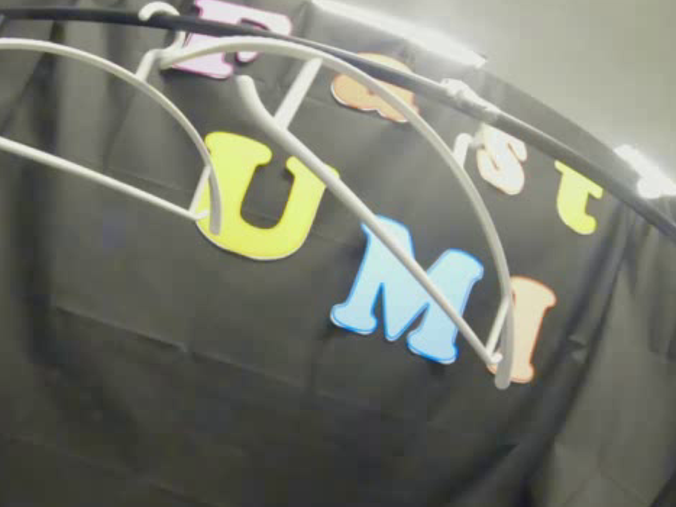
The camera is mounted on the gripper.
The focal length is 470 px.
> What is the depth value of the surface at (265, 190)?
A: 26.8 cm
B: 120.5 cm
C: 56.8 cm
B
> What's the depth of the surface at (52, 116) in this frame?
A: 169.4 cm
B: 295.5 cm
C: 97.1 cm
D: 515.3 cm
C
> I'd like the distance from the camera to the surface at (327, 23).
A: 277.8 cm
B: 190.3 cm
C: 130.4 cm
C
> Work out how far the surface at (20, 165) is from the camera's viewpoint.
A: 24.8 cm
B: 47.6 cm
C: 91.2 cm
C
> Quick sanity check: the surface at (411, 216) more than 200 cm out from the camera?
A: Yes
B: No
B
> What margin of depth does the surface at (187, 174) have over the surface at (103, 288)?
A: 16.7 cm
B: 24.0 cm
A
